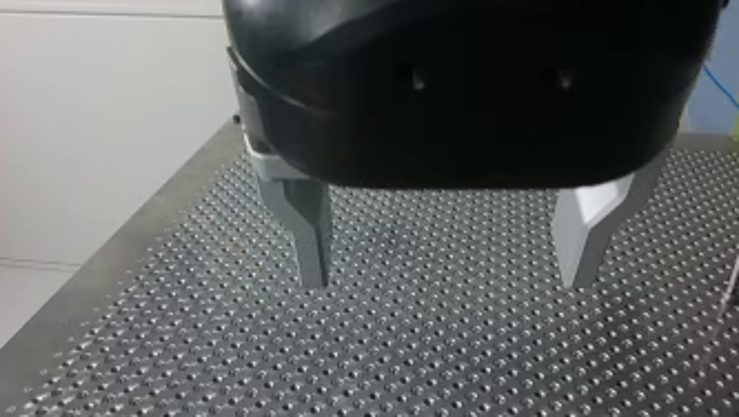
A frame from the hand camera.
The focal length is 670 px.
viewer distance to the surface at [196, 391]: 49.4 centimeters
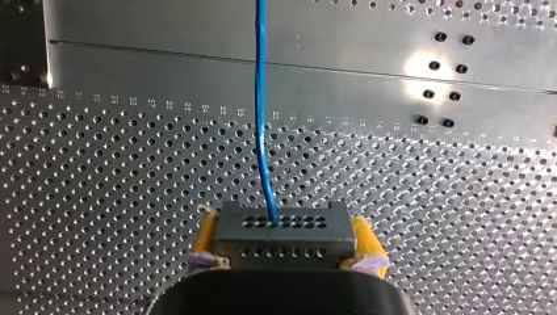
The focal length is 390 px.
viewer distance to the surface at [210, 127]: 45.2 centimeters
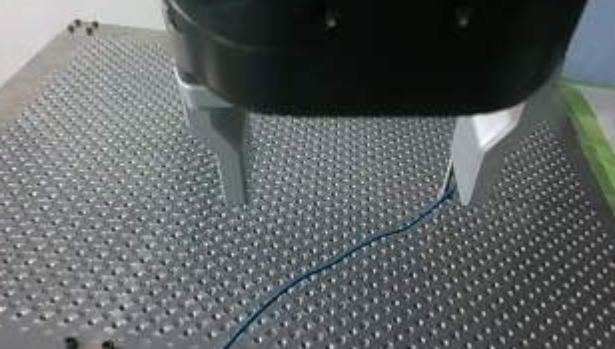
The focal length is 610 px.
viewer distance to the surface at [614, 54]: 118.2 centimeters
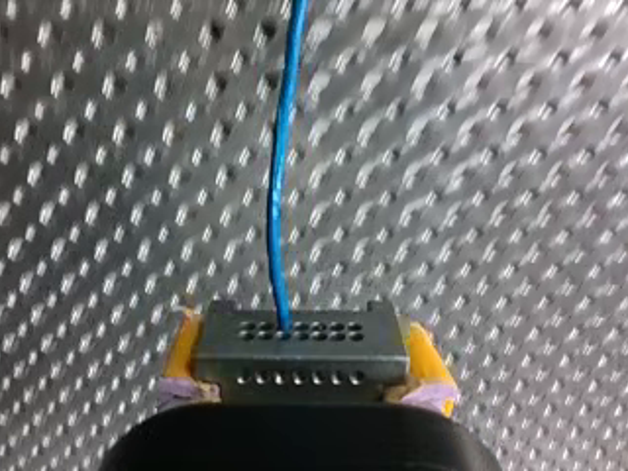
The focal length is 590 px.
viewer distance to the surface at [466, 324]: 29.9 centimeters
